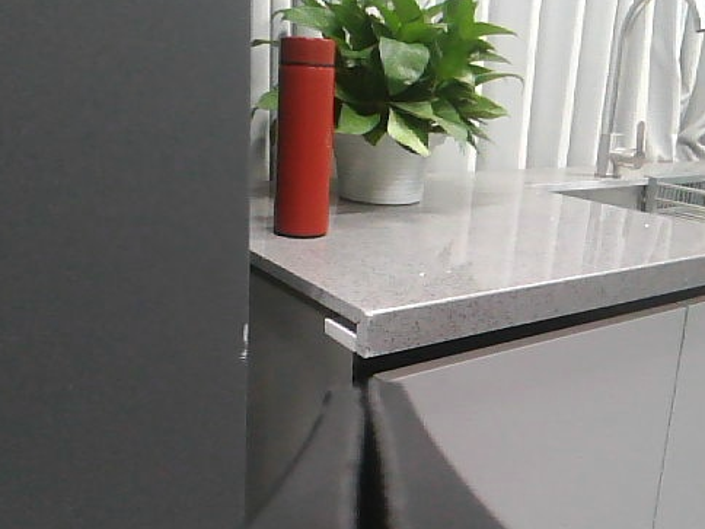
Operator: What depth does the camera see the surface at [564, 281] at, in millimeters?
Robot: Somewhere near 825 millimeters.
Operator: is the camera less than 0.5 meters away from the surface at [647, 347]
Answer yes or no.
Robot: No.
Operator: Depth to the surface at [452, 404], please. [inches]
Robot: 29.1 inches, roughly.
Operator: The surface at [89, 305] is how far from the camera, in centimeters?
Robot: Roughly 46.7 centimeters from the viewpoint.
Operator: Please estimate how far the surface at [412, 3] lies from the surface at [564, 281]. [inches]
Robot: That's roughly 23.5 inches.
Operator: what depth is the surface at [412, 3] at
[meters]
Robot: Roughly 1.183 meters from the viewpoint.
